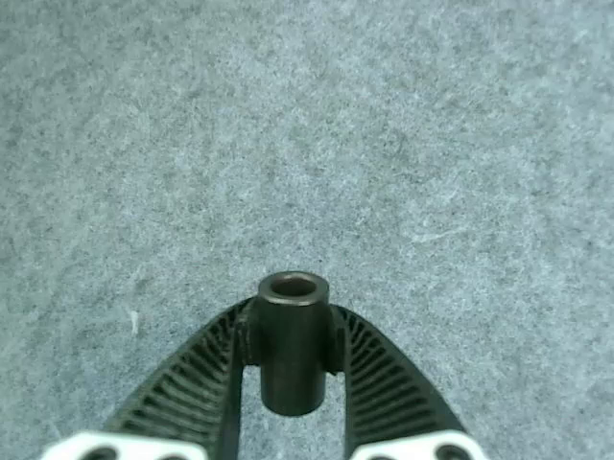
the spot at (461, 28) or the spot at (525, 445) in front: the spot at (525, 445)
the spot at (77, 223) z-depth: 21 cm
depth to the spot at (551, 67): 19 cm
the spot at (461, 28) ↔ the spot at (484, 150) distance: 6 cm
